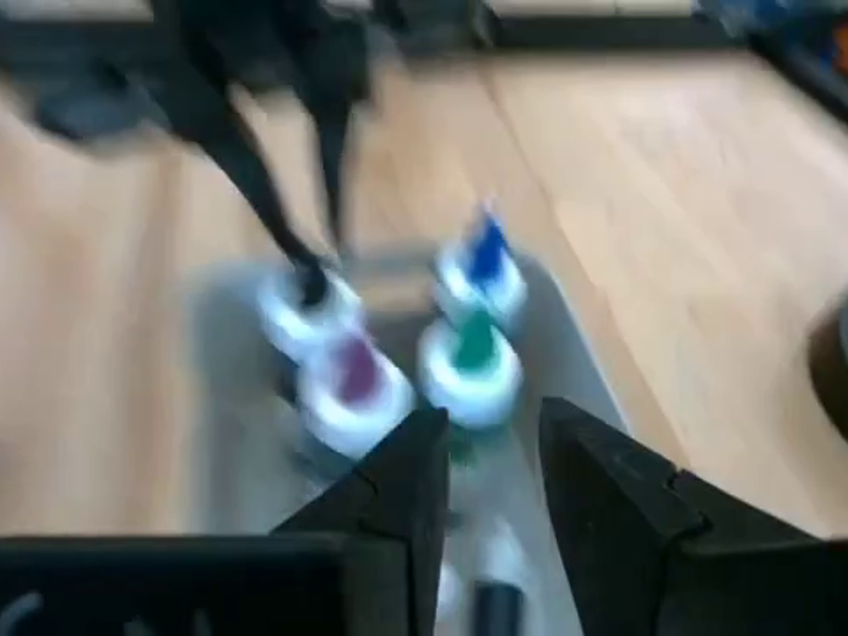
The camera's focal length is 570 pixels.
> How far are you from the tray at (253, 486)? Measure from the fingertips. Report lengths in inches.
6.3 in
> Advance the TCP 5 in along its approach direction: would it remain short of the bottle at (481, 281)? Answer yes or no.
No
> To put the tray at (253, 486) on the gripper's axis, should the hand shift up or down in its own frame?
Down
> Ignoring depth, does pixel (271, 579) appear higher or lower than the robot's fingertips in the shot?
Lower
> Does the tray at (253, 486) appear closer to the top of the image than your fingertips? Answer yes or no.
No
